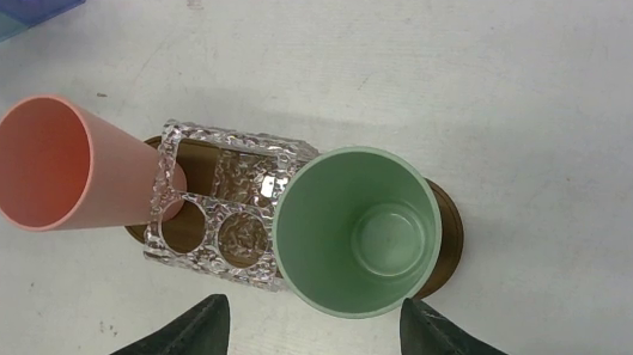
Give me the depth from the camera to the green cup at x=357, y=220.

Its depth is about 36.9 centimeters.

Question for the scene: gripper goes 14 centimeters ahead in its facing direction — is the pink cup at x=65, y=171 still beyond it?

Yes

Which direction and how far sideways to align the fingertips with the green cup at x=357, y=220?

That's 3.0 centimeters to the right.

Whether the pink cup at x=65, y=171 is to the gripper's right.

No

